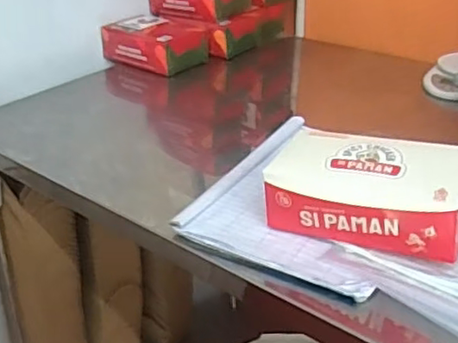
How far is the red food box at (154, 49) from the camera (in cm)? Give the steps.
Endpoints: (100, 35), (209, 52)
Real size ≈ 20.5 cm
Size in pixels = sqrt((209 - 100)^2 + (52 - 35)^2) = 110 px
Focal length ≈ 600 px
Depth = focal length * real size / size in pixels = 600 * 20.5 / 110 = 111.8 cm
